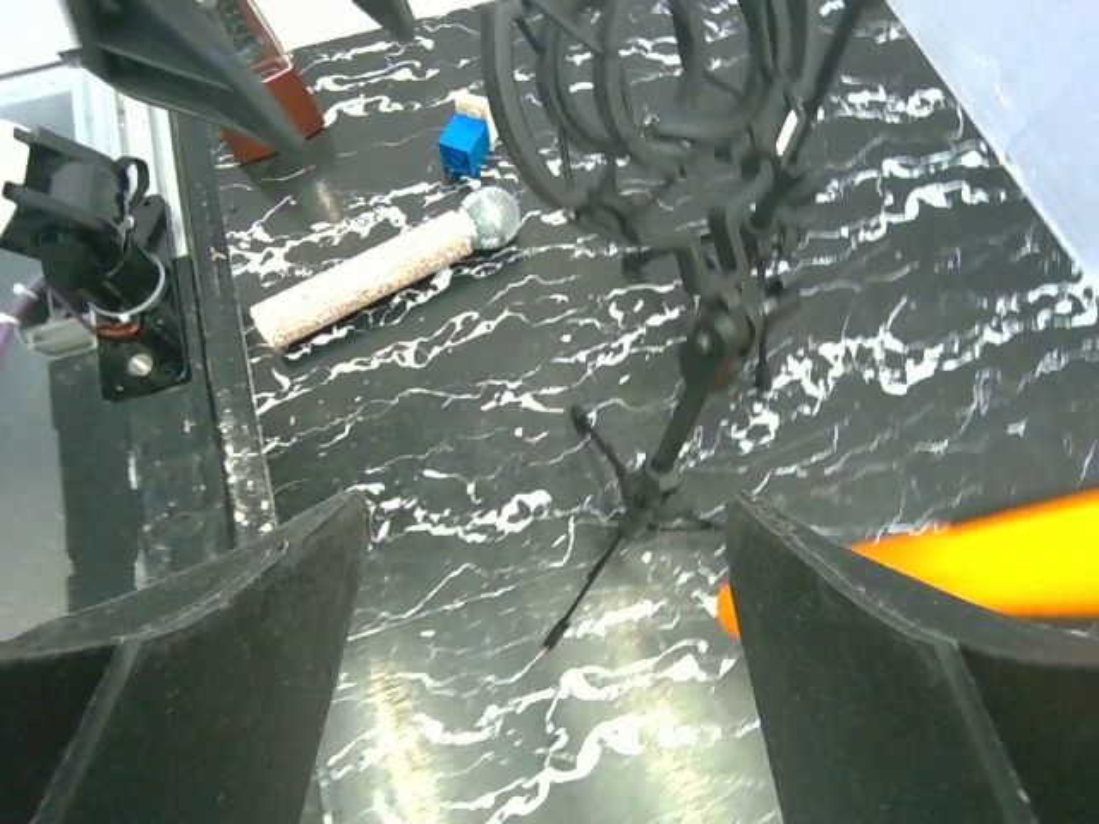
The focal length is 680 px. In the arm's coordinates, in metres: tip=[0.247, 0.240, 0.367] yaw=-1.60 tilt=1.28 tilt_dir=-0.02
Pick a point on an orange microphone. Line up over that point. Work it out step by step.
Orange microphone: at (1024, 562)
Where the gripper would land: (551, 650)
Error right in the image ≈ 0.139 m
Error up in the image ≈ -0.001 m
Image right, in the arm's axes = (cos(yaw), sin(yaw)) = (cos(-1.60), sin(-1.60)) = (-0.029, -1.000)
Image up, in the arm's axes = (-sin(yaw), cos(yaw)) = (1.000, -0.029)
Move = error right * image right + error up * image up = 0.139 * (-0.029, -1.000) + (-0.001) * (1.000, -0.029) = (-0.005, -0.139) m
New position = tip + move = (0.247, 0.240) + (-0.005, -0.139) = (0.242, 0.101) m
Length of the move = sqrt((-0.005)^2 + (-0.139)^2) = 0.139 m
Lined up before moving (within 0.02 m)? 0.139 >= 0.02, so no
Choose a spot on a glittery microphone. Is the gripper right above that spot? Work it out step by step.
Glittery microphone: at (486, 222)
Where the gripper would land: (551, 650)
Error right in the image ≈ -0.056 m
Error up in the image ≈ 0.329 m
Image right, in the arm's axes = (cos(yaw), sin(yaw)) = (cos(-1.60), sin(-1.60)) = (-0.029, -1.000)
Image up, in the arm's axes = (-sin(yaw), cos(yaw)) = (1.000, -0.029)
Move = error right * image right + error up * image up = -0.056 * (-0.029, -1.000) + 0.329 * (1.000, -0.029) = (0.331, 0.046) m
New position = tip + move = (0.247, 0.240) + (0.331, 0.046) = (0.578, 0.286) m
Length of the move = sqrt(0.331^2 + 0.046^2) = 0.334 m
Lined up (within 0.02 m)? 0.334 >= 0.02, so no
